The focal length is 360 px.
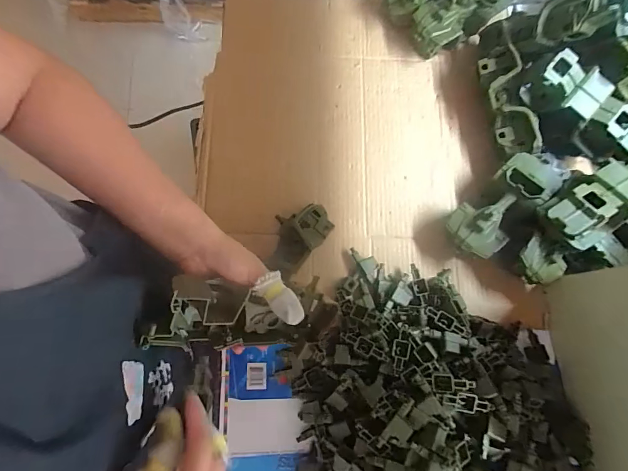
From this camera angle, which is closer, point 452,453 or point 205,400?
point 205,400

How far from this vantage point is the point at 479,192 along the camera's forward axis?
578 mm

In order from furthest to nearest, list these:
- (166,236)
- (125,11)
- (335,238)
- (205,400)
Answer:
(125,11) > (335,238) > (166,236) > (205,400)

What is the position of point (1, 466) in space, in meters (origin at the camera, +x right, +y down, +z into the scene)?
(-0.142, 0.105, 0.161)

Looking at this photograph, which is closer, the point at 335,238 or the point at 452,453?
the point at 452,453

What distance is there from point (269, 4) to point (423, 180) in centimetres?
41.4

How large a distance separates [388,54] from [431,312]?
447 millimetres

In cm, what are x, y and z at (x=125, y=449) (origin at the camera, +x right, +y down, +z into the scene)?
(-13.1, 14.8, 24.7)

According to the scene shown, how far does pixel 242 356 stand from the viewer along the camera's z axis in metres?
0.51

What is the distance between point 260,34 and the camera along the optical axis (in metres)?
0.63

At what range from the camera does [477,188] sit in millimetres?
580

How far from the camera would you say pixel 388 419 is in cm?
41.2

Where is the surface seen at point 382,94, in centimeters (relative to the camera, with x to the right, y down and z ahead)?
(11.5, -23.9, 61.4)

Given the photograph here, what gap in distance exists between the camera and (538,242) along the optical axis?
0.49 m

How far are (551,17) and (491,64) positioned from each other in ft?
0.29

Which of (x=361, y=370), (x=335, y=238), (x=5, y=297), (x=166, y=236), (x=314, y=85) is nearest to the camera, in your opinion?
(x=5, y=297)

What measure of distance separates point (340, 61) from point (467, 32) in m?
0.23

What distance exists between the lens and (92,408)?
21.4 cm

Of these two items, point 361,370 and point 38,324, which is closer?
point 38,324

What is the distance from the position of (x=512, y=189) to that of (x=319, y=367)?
367mm

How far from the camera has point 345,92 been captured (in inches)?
24.03

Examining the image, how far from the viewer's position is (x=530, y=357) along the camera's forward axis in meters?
0.51

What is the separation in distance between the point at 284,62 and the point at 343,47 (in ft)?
0.35
